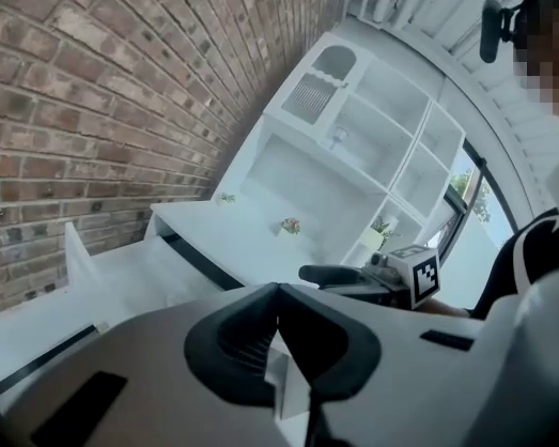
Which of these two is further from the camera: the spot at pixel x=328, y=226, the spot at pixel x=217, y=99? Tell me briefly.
the spot at pixel x=328, y=226
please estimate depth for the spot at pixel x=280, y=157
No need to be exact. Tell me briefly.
Roughly 94 cm from the viewpoint.
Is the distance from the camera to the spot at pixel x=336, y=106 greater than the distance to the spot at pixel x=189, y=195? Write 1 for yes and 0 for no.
0
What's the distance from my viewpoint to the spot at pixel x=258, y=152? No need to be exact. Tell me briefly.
Close to 90 cm.
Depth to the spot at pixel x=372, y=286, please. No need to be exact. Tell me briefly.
Depth: 19 cm.
